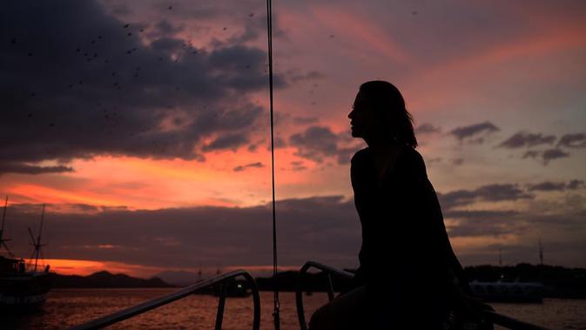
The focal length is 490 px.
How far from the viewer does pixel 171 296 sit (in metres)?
2.07

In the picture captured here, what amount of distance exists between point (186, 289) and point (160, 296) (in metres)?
0.31

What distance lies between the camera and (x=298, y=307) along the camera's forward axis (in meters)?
4.64

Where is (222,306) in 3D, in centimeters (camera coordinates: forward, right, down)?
(359, -51, 104)

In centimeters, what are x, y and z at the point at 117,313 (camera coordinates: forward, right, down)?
(162, -58, 49)

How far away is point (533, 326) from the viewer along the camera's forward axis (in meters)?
1.59

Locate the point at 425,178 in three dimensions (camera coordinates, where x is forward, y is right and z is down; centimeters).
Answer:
(227, 61, 6)

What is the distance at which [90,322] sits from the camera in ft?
4.79

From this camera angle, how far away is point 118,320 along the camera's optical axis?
166 centimetres

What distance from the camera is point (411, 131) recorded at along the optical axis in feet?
8.17

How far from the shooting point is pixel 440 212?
89.2 inches

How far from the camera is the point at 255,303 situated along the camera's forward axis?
412 cm

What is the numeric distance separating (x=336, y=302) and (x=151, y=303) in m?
0.87

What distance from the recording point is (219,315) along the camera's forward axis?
3662 mm
